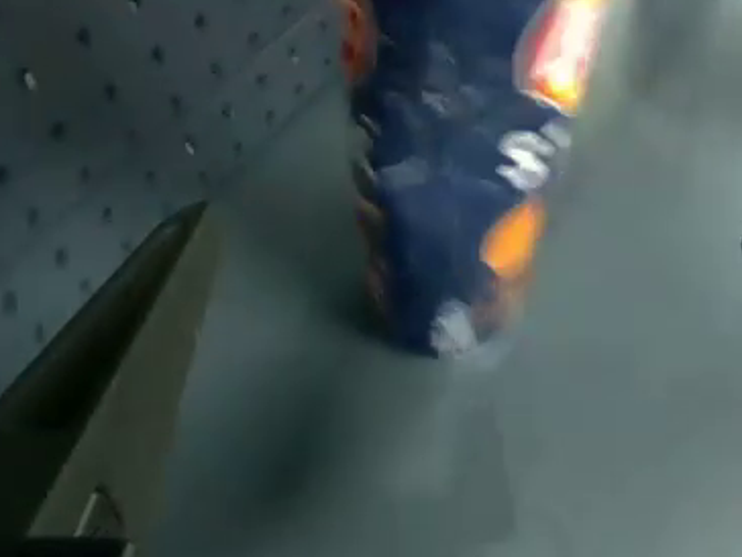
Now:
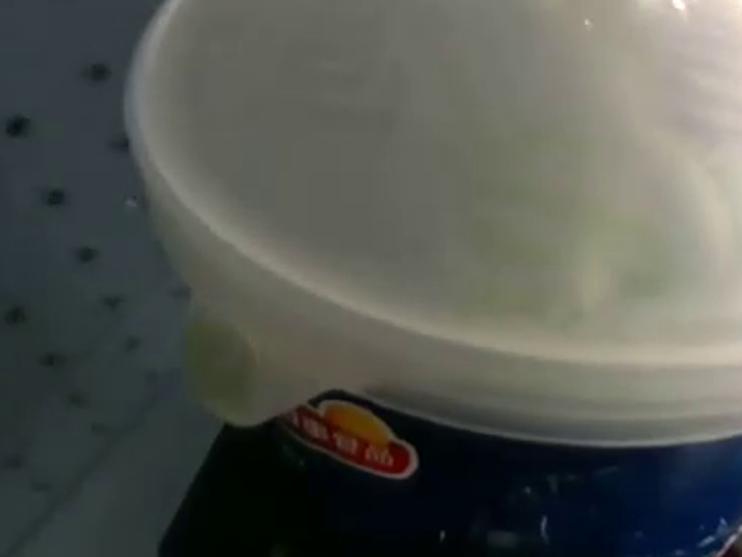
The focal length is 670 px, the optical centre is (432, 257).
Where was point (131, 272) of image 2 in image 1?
[236, 58]
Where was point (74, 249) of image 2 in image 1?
[200, 26]
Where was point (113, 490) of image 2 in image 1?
[223, 230]
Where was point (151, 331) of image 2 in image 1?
[249, 114]
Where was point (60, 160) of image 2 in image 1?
out of view
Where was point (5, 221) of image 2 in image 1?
out of view
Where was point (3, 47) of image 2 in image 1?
out of view
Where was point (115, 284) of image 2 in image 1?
[225, 64]
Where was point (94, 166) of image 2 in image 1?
out of view
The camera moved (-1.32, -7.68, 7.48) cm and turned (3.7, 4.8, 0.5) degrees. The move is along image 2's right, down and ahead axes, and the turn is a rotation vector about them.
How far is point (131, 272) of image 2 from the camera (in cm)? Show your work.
Match in image 1: (236, 58)
Lens distortion: small
Without the rotation = (236, 58) rotated by (-3.7, -4.8, -0.5) degrees = (176, 101)
Parallax in y = 101 - 272 = -171 px
Pixels from centre = 101 - 257 = -156 px
Depth = (focal length * move down - pixels from centre * move ahead) / parallax = (670 * (-7.68) - (-156) * 7.48) / (-171) = (-5145.6 - (-1166.88)) / (-171) = -3978.72 / (-171) = 23.3 cm
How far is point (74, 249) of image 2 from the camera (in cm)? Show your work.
Match in image 1: (200, 26)
Lens distortion: small
Without the rotation = (200, 26) rotated by (-3.7, -4.8, -0.5) degrees = (139, 69)
Parallax in y = 69 - 249 = -180 px
Pixels from centre = 69 - 257 = -188 px
Depth = (focal length * move down - pixels from centre * move ahead) / parallax = (670 * (-7.68) - (-188) * 7.48) / (-180) = (-5145.6 - (-1406.24)) / (-180) = -3739.36 / (-180) = 20.8 cm
